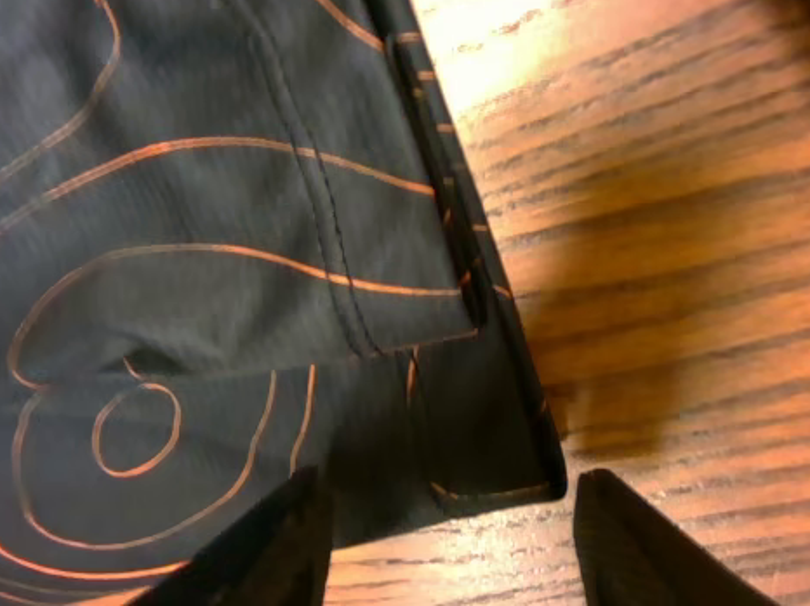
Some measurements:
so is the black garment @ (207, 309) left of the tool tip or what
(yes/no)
Yes
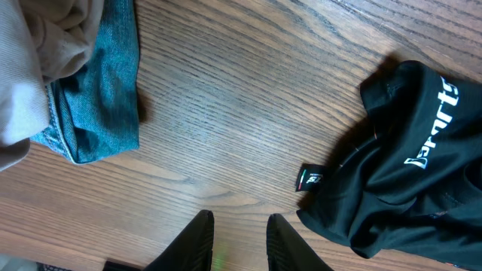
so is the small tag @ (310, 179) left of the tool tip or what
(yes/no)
No
